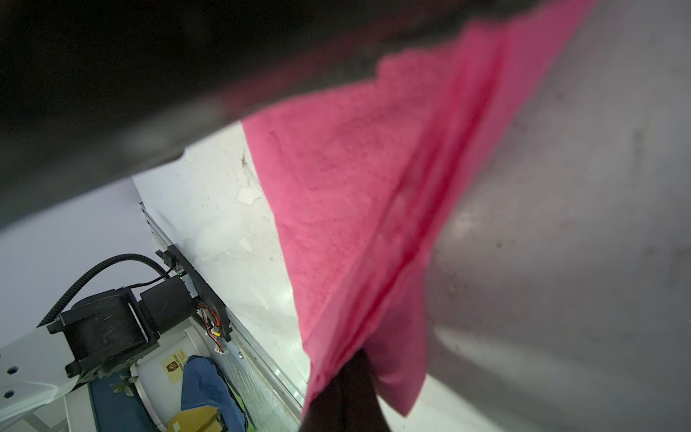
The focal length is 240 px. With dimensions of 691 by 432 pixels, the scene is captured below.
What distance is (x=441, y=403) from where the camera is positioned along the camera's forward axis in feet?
0.297

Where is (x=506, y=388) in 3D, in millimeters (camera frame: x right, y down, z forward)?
(47, 48, 69)

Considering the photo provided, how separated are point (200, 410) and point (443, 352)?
0.805 metres

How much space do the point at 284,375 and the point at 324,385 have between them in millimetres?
186

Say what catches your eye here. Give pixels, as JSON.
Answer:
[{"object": "paper napkin", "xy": [355, 194]}]

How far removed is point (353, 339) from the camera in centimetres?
7.5

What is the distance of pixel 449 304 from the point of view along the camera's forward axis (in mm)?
72

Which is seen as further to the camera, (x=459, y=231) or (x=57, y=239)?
(x=57, y=239)

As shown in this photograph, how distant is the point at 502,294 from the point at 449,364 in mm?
36

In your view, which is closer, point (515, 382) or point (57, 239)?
point (515, 382)

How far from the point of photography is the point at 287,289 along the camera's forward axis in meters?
0.147

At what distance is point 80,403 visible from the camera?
0.507m

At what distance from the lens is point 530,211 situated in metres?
0.049

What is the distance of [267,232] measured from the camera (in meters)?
0.137

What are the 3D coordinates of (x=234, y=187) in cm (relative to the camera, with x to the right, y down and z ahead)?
(-6.4, -1.2, 14.7)

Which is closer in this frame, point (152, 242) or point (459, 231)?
point (459, 231)

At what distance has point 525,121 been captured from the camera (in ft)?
0.147

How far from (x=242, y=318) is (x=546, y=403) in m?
0.258
